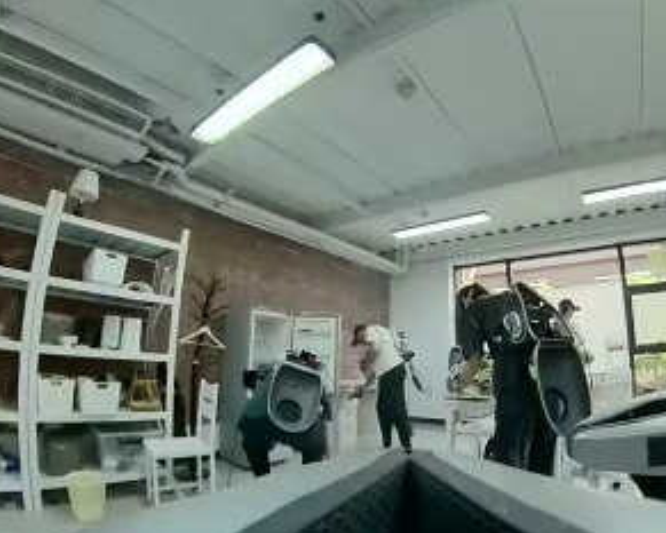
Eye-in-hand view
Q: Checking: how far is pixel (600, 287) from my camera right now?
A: Looking through the camera, pixel (600, 287) is about 390.3 centimetres away.
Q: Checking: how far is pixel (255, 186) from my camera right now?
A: Looking through the camera, pixel (255, 186) is about 379.1 centimetres away.
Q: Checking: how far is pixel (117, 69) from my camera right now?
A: Looking through the camera, pixel (117, 69) is about 209.6 centimetres away.
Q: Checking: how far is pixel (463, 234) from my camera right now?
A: Looking through the camera, pixel (463, 234) is about 493.9 centimetres away.
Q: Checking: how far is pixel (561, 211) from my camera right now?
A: Looking through the camera, pixel (561, 211) is about 378.3 centimetres away.
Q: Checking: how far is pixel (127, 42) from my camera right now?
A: Looking through the camera, pixel (127, 42) is about 191.7 centimetres away.
